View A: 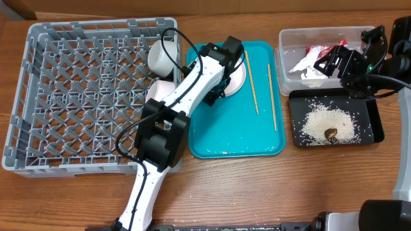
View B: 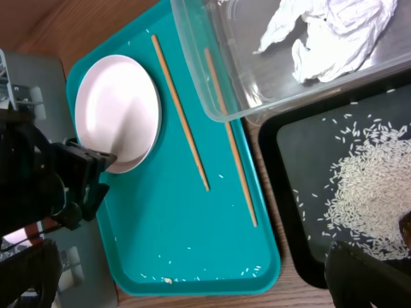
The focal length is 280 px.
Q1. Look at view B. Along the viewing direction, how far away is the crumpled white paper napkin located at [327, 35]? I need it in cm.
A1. 27.8 cm.

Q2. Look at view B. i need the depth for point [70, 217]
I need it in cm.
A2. 34.4 cm.

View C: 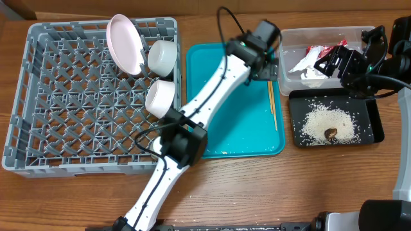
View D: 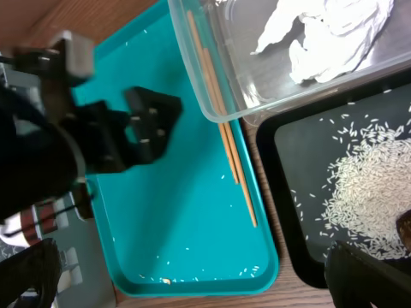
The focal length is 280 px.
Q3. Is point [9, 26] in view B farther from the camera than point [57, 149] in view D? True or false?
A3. True.

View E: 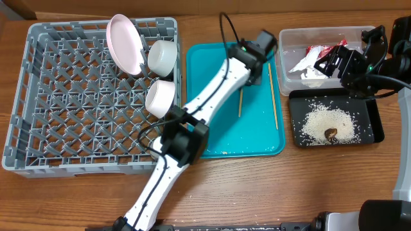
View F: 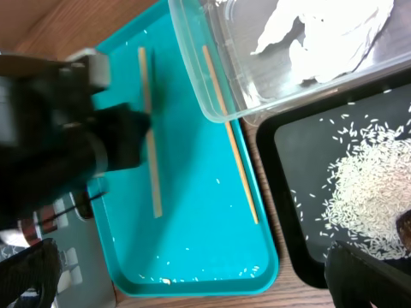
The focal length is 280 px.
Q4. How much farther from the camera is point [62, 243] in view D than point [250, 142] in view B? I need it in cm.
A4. 9.1 cm.

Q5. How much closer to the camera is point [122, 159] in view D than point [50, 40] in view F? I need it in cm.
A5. 29.1 cm.

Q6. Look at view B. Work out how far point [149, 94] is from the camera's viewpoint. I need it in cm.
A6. 42.0 cm.

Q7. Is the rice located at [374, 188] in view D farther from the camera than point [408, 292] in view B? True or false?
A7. True.

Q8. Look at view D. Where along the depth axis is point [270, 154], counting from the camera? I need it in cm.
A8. 33.8 cm.

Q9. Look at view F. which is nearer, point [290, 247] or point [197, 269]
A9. Point [290, 247].

